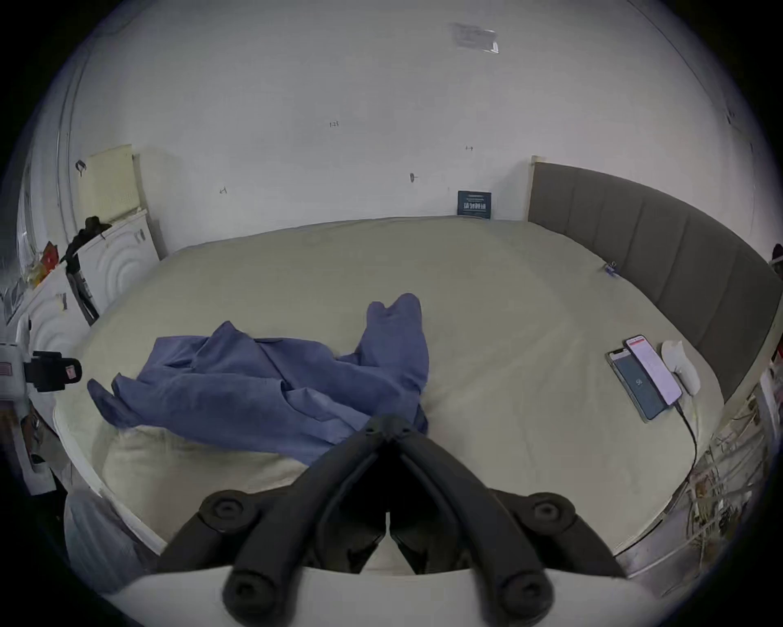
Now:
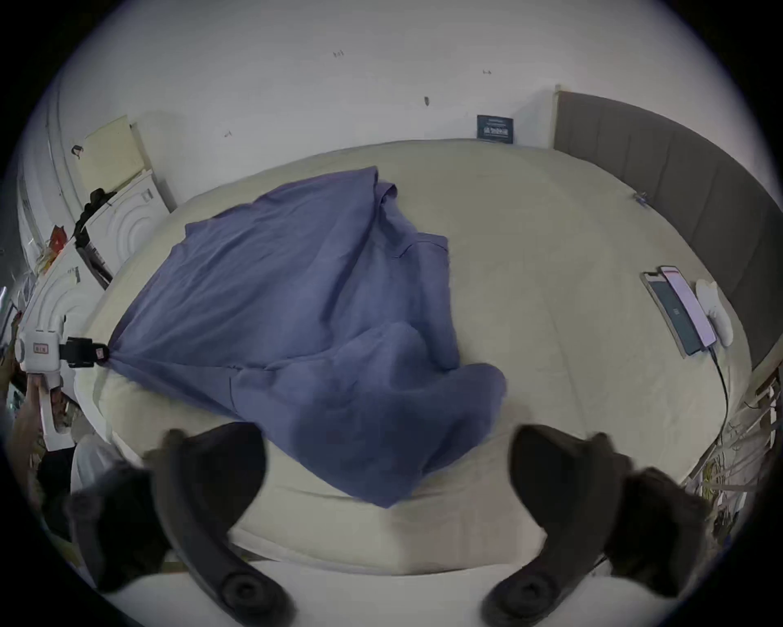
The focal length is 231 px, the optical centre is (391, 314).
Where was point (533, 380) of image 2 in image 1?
[483, 475]
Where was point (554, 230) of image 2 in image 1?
[518, 335]
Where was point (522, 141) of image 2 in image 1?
[498, 215]
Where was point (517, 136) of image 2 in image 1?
[494, 211]
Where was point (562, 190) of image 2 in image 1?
[531, 281]
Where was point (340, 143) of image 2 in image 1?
[330, 215]
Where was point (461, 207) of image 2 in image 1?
[438, 317]
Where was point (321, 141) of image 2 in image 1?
[313, 211]
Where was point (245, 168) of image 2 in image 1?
[239, 227]
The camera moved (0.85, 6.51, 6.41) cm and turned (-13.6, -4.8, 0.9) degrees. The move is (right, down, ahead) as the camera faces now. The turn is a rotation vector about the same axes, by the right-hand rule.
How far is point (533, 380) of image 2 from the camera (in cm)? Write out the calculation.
Same point in image 1: (483, 475)
Lens distortion: too large to triangulate
Depth ≈ 14.4 cm
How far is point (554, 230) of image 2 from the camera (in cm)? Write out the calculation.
Same point in image 1: (518, 335)
Lens distortion: too large to triangulate
Depth ≈ 25.0 cm
